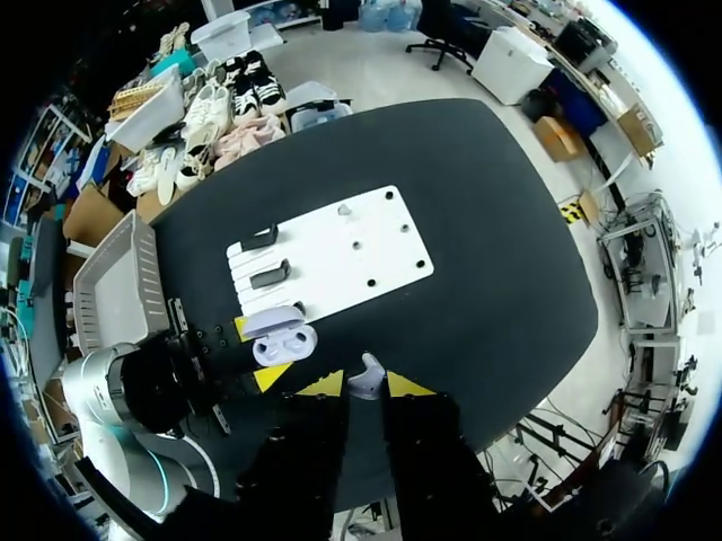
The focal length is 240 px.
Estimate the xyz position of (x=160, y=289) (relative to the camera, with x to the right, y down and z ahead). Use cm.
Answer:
(-38.8, 1.2, 32.7)

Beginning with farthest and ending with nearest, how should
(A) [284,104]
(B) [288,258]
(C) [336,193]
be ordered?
1. (A) [284,104]
2. (C) [336,193]
3. (B) [288,258]

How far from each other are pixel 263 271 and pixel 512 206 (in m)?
0.471

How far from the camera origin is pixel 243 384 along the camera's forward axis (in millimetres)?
165

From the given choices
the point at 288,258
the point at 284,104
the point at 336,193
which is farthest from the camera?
the point at 284,104

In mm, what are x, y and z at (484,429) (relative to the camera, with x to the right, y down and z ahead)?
(219, 273, 340)

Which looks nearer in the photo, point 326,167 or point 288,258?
point 288,258

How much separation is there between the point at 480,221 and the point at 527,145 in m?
1.746

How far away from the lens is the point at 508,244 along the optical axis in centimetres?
38.0

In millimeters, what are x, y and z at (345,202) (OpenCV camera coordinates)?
(-32, -128, 362)

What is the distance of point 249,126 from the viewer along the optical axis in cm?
57.8

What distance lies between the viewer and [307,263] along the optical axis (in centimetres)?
34.7

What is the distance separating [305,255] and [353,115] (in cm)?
31.0

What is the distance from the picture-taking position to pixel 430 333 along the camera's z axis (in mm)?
353

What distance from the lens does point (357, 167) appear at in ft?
1.244

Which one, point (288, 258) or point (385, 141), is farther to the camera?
point (385, 141)

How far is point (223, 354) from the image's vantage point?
0.544ft

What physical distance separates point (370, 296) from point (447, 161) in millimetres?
296

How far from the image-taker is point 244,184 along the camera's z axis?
0.365 meters

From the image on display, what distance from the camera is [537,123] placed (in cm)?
127.7

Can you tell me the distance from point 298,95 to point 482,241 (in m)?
1.639

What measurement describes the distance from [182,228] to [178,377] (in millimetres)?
336

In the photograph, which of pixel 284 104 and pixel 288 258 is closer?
pixel 288 258
